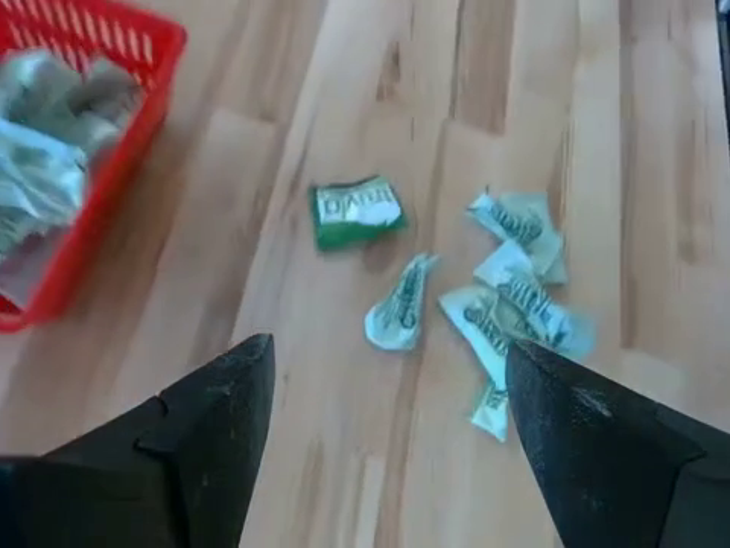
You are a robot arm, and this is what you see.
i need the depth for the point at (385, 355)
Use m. ~0.26 meters
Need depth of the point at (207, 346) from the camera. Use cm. ~24 centimeters
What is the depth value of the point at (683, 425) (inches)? ~3 inches
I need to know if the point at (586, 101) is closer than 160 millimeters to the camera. no
